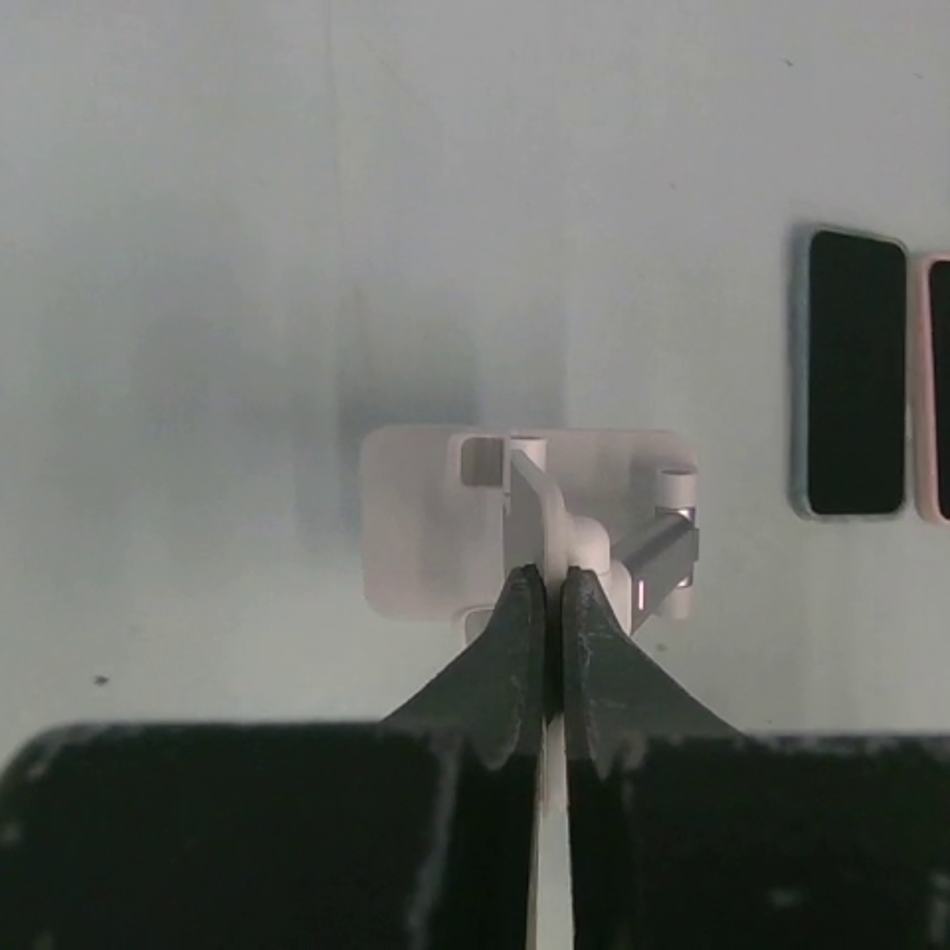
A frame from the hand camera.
* **the phone located at (855,287) measured length:** 14.8 centimeters.
